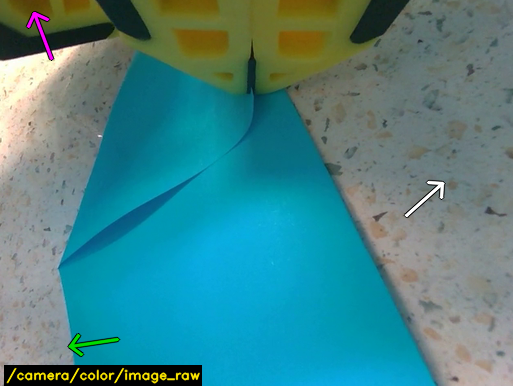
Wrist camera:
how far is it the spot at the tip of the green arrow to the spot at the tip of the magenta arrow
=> Roughly 102 millimetres
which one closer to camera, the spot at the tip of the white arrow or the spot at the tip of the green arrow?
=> The spot at the tip of the white arrow
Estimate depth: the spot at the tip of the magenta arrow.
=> Roughly 88 millimetres
